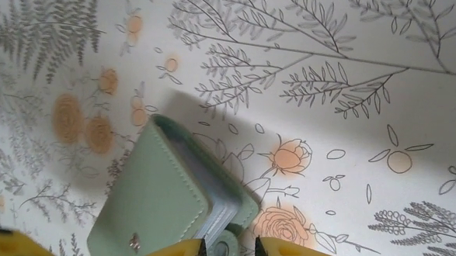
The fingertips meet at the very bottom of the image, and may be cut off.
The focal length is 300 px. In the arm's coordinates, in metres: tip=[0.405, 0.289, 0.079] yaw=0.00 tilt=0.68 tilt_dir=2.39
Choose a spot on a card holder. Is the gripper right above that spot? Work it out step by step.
Card holder: at (158, 205)
Spot straight below the gripper: (296, 208)
Error right in the image ≈ -0.057 m
Error up in the image ≈ 0.002 m
Image right, in the arm's axes = (cos(yaw), sin(yaw)) = (cos(0.00), sin(0.00)) = (1.000, 0.000)
Image up, in the arm's axes = (-sin(yaw), cos(yaw)) = (0.000, 1.000)
Move = error right · image right + error up · image up = -0.057 · (1.000, 0.000) + 0.002 · (0.000, 1.000) = (-0.057, 0.002) m
New position = tip + move = (0.405, 0.289) + (-0.057, 0.002) = (0.348, 0.291) m
Length of the move = √((-0.057)² + 0.002²) = 0.057 m
Lined up (within 0.02 m)? 0.057 ≥ 0.02, so no
